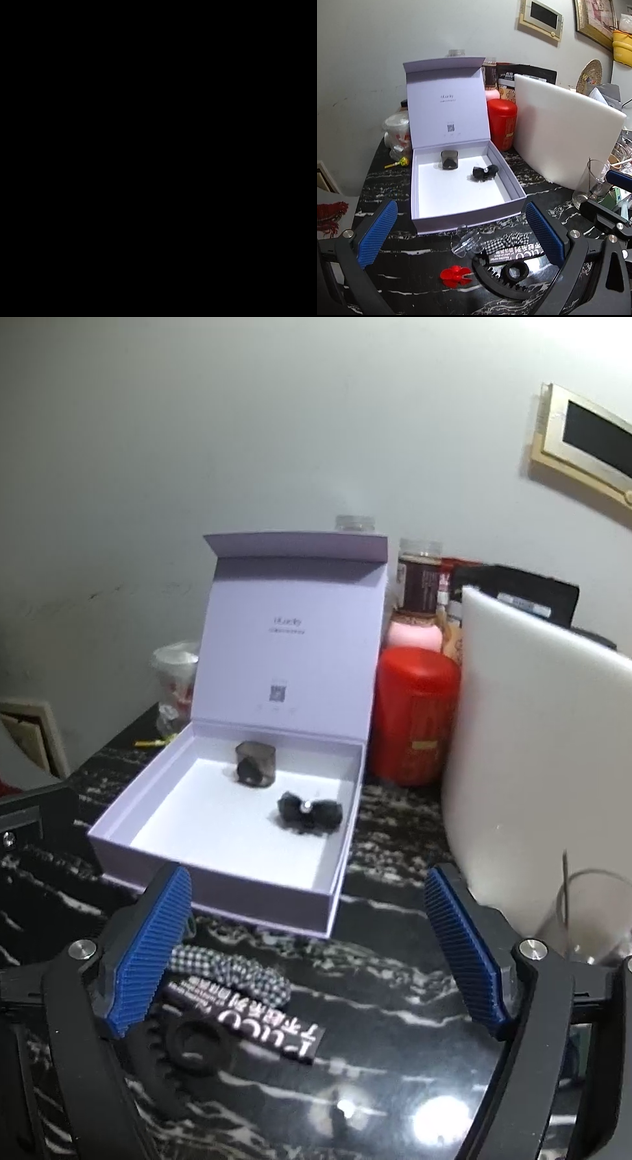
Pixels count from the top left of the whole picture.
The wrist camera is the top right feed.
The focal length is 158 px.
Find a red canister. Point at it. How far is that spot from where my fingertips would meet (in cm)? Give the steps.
Where the fingertips would meet: pixel (459, 195), depth ≈ 13.1 cm
Red canister: pixel (502, 125), depth ≈ 44.4 cm
Ahead = object depth − fingertip depth = 44.4 − 13.1 = 31.3 cm
Right of the fingertips ≈ 12.4 cm
Down from the fingertips ≈ -12.1 cm
Distance = √(ahead² + right² + down²) = √(31.3² + 12.4² + (-12.1)²) = 35.8 cm
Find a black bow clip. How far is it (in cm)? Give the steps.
Position in the image: (484, 173)
Edges: (472, 174), (498, 171)
Size in the image = √((498 − 472)² + (174 − 171)²) = 26 px
Physical size ≈ 6.5 cm
Depth = focal length × physical size / size in the image = 158 × 6.5 / 26 = 39.5 cm
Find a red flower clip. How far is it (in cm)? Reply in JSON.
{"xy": [456, 276], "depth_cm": 19.6}
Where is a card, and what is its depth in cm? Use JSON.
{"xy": [512, 248], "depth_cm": 23.7}
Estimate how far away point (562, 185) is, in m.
0.37
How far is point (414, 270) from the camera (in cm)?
22.2
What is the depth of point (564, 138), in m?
0.32
